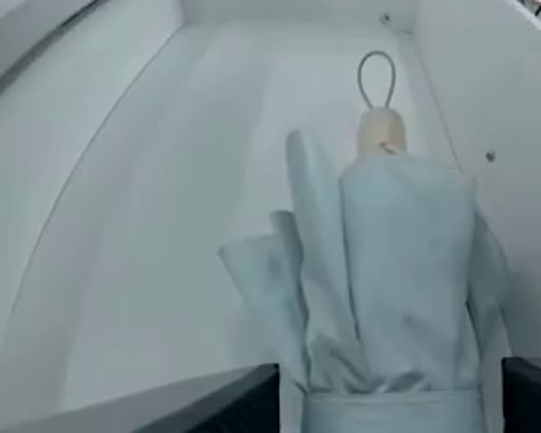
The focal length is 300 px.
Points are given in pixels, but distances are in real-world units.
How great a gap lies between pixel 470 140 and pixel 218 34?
30.2 cm

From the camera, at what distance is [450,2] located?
7.46 inches

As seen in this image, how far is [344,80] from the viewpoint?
25.2 centimetres

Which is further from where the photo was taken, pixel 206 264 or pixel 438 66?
pixel 438 66

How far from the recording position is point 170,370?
14.4cm

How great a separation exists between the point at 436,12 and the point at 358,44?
89mm

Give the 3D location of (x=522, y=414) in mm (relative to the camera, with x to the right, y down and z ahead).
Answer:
(59, 53, 50)

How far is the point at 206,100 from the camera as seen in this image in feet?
0.852

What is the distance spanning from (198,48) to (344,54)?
0.156 m

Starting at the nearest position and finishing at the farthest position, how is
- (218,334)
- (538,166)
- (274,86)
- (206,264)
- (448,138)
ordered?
(538,166)
(218,334)
(206,264)
(448,138)
(274,86)

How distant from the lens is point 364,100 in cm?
23.3

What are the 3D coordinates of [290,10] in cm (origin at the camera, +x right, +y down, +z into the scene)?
(0.7, -24.1, 32.7)

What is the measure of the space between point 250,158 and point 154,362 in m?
0.133

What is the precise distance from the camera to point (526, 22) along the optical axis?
0.096 meters

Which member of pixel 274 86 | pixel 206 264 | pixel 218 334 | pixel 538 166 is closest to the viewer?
pixel 538 166

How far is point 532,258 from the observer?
98mm

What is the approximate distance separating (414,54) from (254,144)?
202mm

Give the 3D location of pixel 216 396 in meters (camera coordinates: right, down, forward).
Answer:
(-0.015, 0.040, 0.067)

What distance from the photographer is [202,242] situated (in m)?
0.180

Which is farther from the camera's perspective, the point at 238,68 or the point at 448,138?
the point at 238,68

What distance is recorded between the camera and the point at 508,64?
11.5 centimetres

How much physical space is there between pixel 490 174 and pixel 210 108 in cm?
21.5
